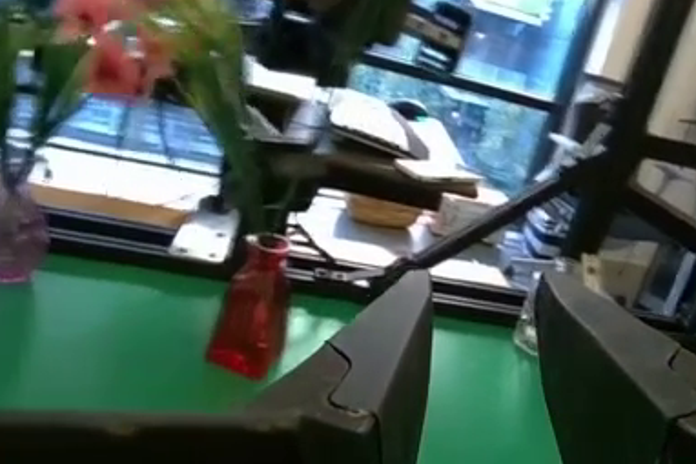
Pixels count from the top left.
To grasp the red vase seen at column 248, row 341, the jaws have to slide left.
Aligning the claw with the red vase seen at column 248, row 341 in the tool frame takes 0.163 m left and 0.224 m down.
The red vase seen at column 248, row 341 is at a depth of 0.483 m.
